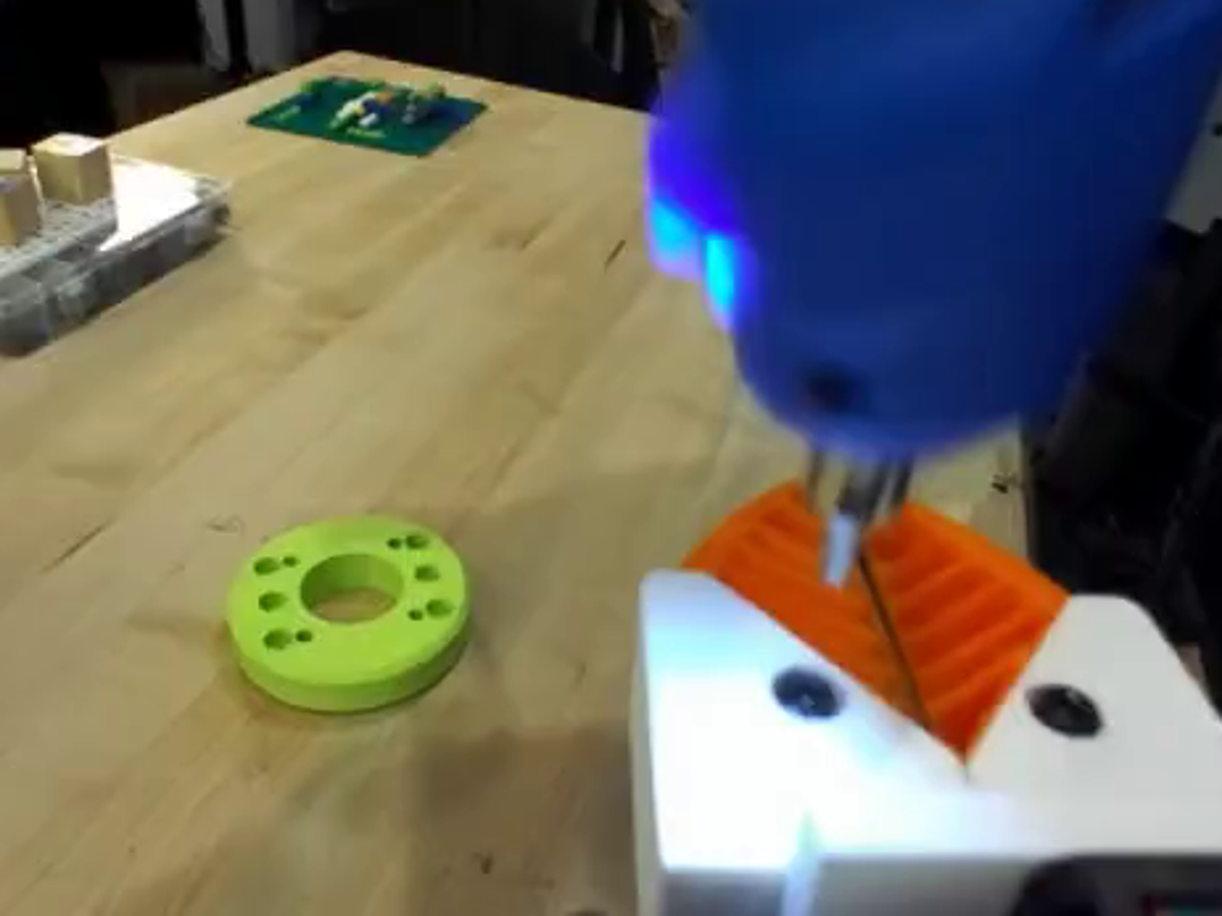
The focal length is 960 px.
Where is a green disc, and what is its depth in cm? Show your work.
Location: (328, 663)
Opposite edges: (232, 631), (464, 598)
Apparent size = √((464 − 232)² + (631 − 598)²) = 234 px
Physical size ≈ 8.6 cm
Depth = focal length × physical size / apparent size = 960 × 8.6 / 234 = 35.3 cm
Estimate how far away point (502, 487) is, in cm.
47.8
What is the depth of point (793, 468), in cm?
52.0
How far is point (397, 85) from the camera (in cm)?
100.5
